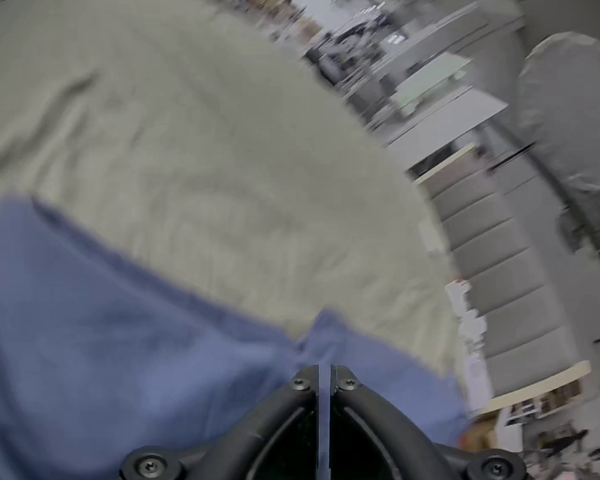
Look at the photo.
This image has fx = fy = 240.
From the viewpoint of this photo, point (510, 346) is fifty-seven centimetres away.
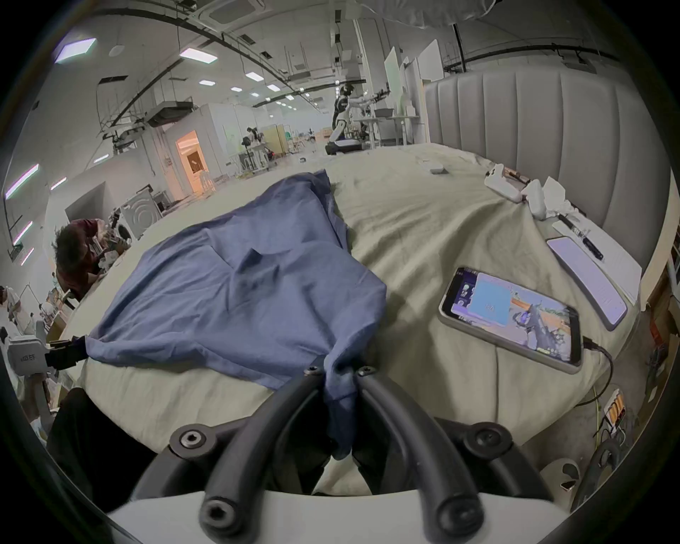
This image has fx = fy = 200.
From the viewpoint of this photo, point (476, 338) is thirteen centimetres away.
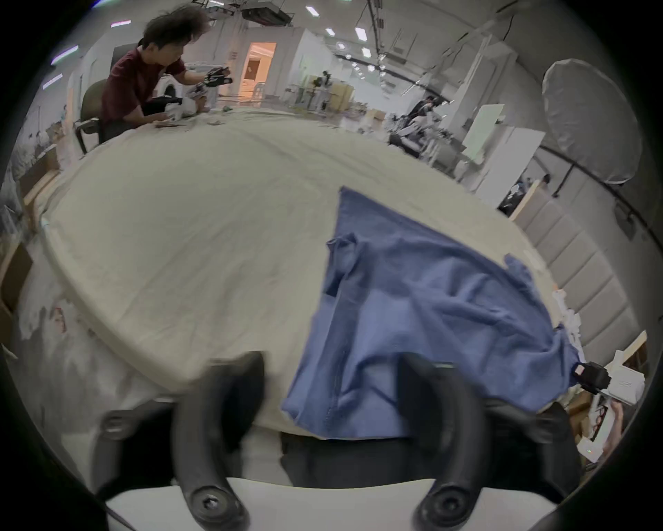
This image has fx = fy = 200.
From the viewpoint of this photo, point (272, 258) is seventeen centimetres away.
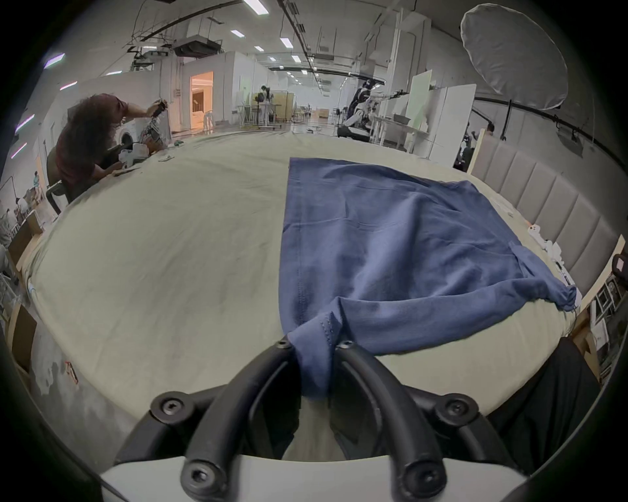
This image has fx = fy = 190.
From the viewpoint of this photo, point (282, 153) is forty-five centimetres away.
